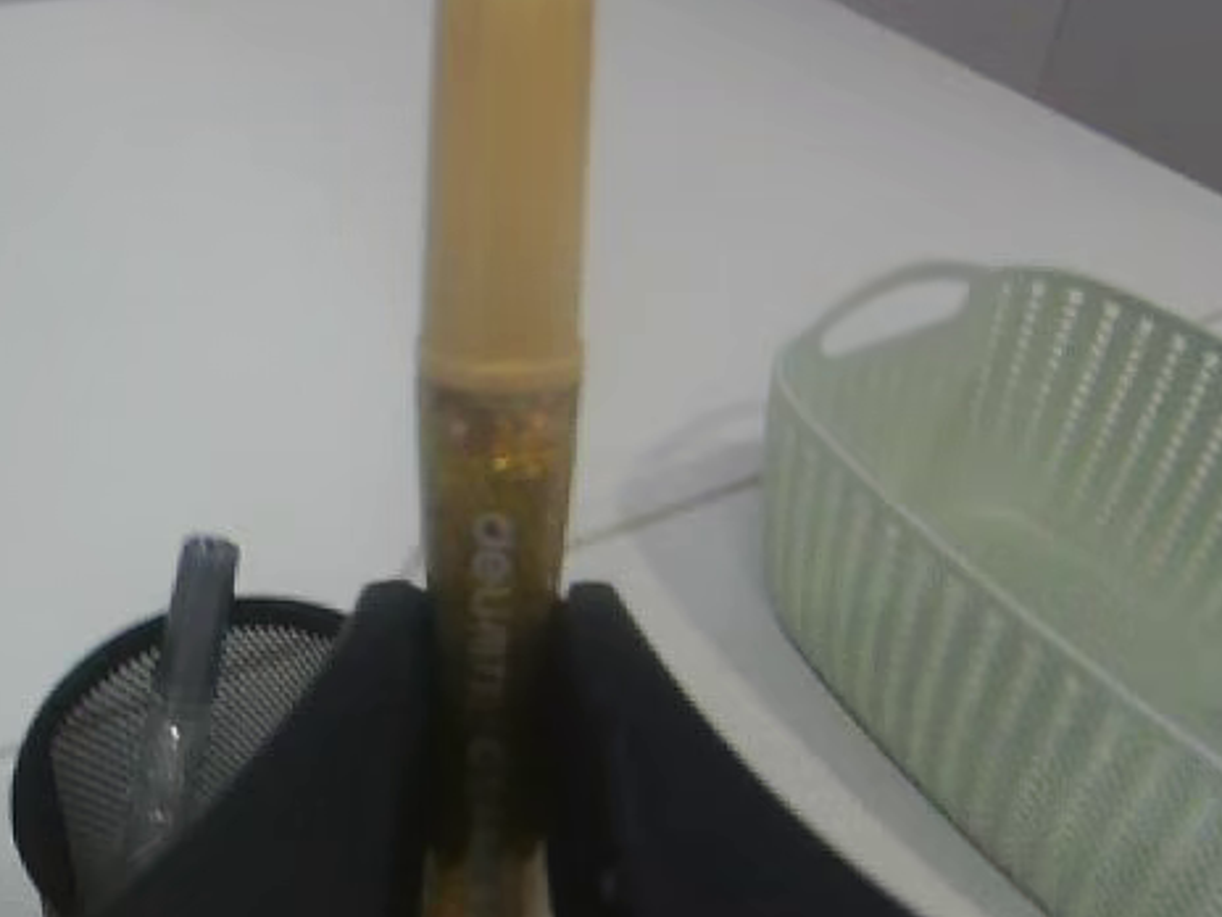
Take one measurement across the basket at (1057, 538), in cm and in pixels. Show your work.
True size ≈ 20.2 cm
Edge pixels: (1035, 270), (1035, 897)
Size in pixels = 897 − 270 = 627 px
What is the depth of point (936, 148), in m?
0.739
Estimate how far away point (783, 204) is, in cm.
67.5
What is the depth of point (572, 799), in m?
0.097
